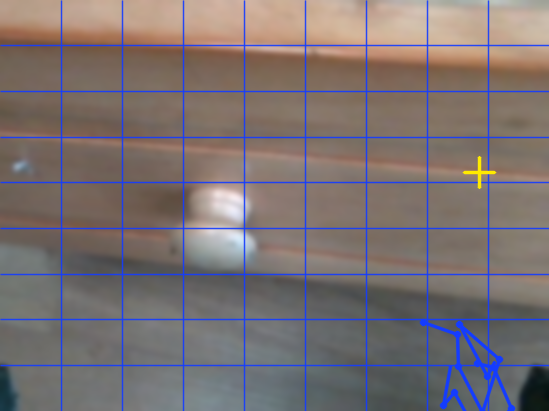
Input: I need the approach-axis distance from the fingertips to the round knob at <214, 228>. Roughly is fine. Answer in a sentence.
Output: The forward distance from the fingertips along the tool axis to the round knob at <214, 228> is 7cm.
